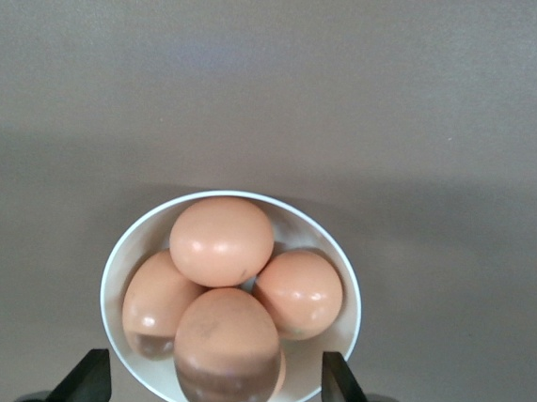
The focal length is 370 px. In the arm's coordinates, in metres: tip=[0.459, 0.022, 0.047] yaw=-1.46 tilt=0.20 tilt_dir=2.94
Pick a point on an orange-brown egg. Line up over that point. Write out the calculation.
Orange-brown egg: at (227, 345)
Where the gripper would land: (219, 359)
Error right in the picture: about 0.005 m
Error up in the picture: about 0.022 m
Picture right, in the arm's axes = (cos(yaw), sin(yaw)) = (cos(-1.46), sin(-1.46)) = (0.111, -0.994)
Picture up, in the arm's axes = (-sin(yaw), cos(yaw)) = (0.994, 0.111)
Move = error right * picture right + error up * picture up = 0.005 * (0.111, -0.994) + 0.022 * (0.994, 0.111) = (0.022, -0.003) m
New position = tip + move = (0.459, 0.022) + (0.022, -0.003) = (0.481, 0.019) m
Distance to move = sqrt(0.022^2 + (-0.003)^2) = 0.022 m
Lined up before the move (within 0.02 m)? 0.022 >= 0.02, so no
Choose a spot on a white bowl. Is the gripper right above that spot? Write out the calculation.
White bowl: at (298, 230)
Where the gripper would land: (219, 359)
Error right in the picture: about 0.037 m
Error up in the picture: about 0.051 m
Picture right, in the arm's axes = (cos(yaw), sin(yaw)) = (cos(-1.46), sin(-1.46)) = (0.111, -0.994)
Picture up, in the arm's axes = (-sin(yaw), cos(yaw)) = (0.994, 0.111)
Move = error right * picture right + error up * picture up = 0.037 * (0.111, -0.994) + 0.051 * (0.994, 0.111) = (0.055, -0.031) m
New position = tip + move = (0.459, 0.022) + (0.055, -0.031) = (0.514, -0.009) m
Distance to move = sqrt(0.055^2 + (-0.031)^2) = 0.063 m
Lined up (within 0.02 m)? 0.063 >= 0.02, so no
